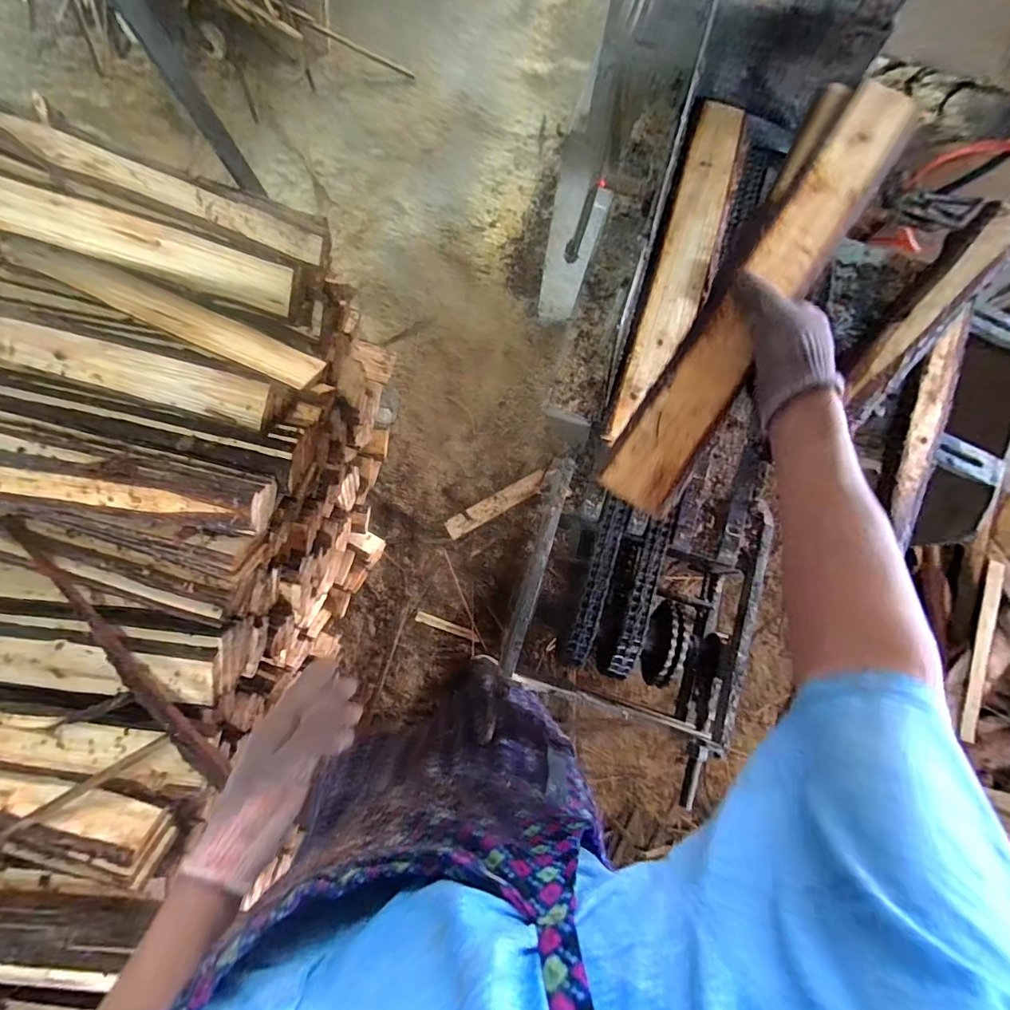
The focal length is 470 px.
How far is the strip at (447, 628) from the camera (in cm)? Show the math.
Edges: (415, 615), (479, 640)
Actual size ≈ 20.3 cm
Size in pixels = √((479 - 415)² + (640 - 615)²) = 69 px
Depth = focal length · actual size / size in pixels = 470 · 20.3 / 69 = 138.3 cm
